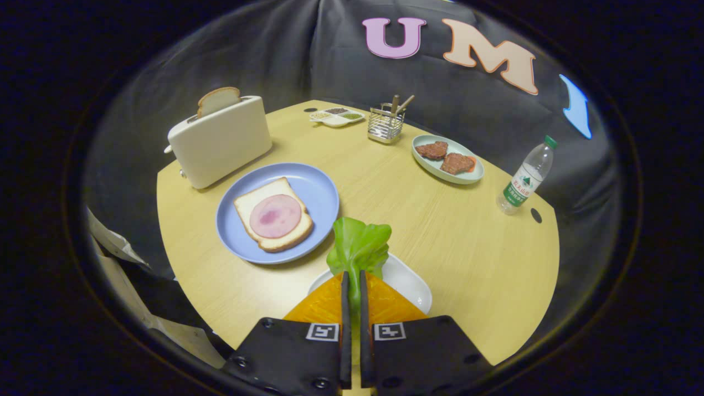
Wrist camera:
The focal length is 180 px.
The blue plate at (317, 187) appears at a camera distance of 12.6 inches.
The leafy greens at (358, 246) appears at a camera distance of 5.8 inches.
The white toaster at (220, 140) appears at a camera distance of 10.9 inches.
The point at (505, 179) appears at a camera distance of 16.6 inches.
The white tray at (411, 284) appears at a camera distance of 8.3 inches.
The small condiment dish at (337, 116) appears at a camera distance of 22.0 inches.
